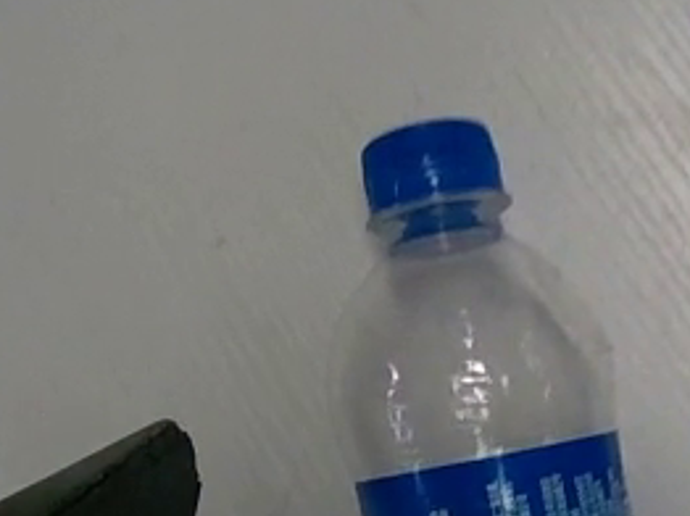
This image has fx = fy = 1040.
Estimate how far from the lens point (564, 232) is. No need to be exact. 25 cm
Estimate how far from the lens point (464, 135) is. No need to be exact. 22 cm
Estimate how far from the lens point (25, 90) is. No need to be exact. 29 cm
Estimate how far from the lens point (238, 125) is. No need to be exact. 28 cm
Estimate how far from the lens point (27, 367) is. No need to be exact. 28 cm
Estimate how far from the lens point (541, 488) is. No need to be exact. 19 cm
